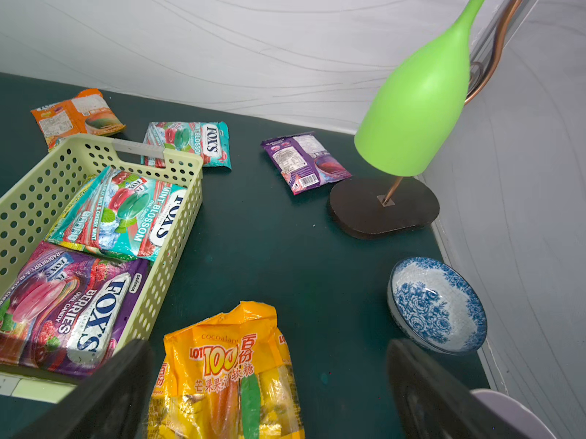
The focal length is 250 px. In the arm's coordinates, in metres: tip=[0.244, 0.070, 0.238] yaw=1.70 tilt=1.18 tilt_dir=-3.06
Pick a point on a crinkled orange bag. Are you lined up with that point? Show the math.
Crinkled orange bag: at (224, 392)
Going straight down, the gripper lands at: (243, 406)
Gap right in the image: about -0.018 m
Gap up in the image: about 0.009 m
Image right, in the arm's axes = (cos(yaw), sin(yaw)) = (cos(1.70), sin(1.70)) = (-0.129, 0.992)
Image up, in the arm's axes = (-sin(yaw), cos(yaw)) = (-0.992, -0.129)
Move = gap right * image right + gap up * image up = -0.018 * (-0.129, 0.992) + 0.009 * (-0.992, -0.129) = (-0.007, -0.019) m
Target = tip + move = (0.244, 0.070) + (-0.007, -0.019) = (0.237, 0.051) m
Distance to move = sqrt((-0.007)^2 + (-0.019)^2) = 0.02025 m
Lined up (within 0.02 m)? 0.02025 >= 0.02, so no
